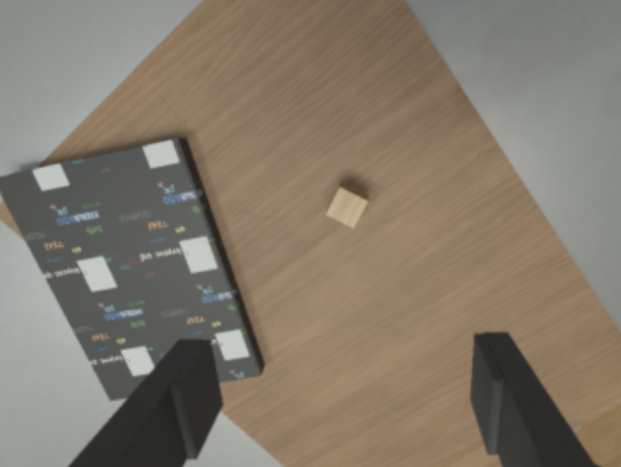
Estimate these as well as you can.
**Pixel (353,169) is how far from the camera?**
Depth: 0.258m.

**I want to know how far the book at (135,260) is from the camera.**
The depth is 0.285m.

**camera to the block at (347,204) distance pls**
It's roughly 0.248m from the lens.

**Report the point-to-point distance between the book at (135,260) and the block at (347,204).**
About 0.146m, straight-line.

